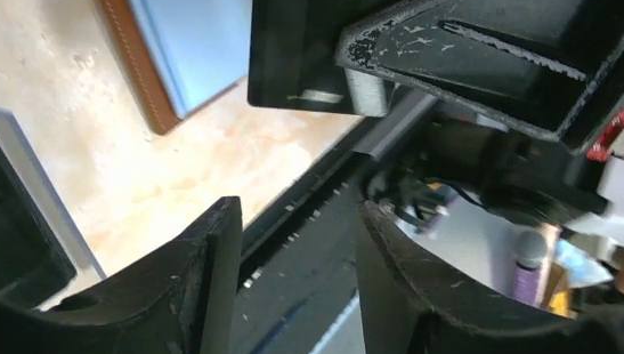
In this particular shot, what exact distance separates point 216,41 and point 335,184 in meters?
0.175

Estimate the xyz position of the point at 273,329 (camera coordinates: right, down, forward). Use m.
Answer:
(-0.030, 0.114, 0.377)

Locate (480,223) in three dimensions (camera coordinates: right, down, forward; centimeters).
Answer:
(22.0, 6.0, 65.7)

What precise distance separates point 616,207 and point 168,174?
0.314 m

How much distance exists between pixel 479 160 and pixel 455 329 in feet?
1.268

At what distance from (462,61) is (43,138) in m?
0.176

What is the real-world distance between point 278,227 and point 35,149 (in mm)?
186

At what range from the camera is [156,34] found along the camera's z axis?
0.742 ft

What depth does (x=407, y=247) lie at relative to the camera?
10.5 cm

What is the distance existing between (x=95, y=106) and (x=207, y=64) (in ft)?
0.198

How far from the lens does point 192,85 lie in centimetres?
25.0

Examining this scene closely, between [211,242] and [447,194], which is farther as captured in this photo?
[447,194]

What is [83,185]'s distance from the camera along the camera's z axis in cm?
23.1

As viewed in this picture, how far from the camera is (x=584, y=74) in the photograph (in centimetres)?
15.5

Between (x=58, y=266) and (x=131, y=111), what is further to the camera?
(x=131, y=111)

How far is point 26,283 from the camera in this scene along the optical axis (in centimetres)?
18.7

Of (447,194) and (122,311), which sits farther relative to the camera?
(447,194)

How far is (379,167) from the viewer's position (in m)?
0.422

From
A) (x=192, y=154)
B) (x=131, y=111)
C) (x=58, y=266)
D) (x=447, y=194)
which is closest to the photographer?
(x=58, y=266)

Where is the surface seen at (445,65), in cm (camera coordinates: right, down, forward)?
(4.5, -3.8, 16.6)

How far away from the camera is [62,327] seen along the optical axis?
0.139 feet

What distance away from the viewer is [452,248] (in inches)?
23.84

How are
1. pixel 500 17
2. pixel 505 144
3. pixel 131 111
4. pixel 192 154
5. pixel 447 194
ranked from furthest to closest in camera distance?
pixel 447 194
pixel 505 144
pixel 192 154
pixel 131 111
pixel 500 17
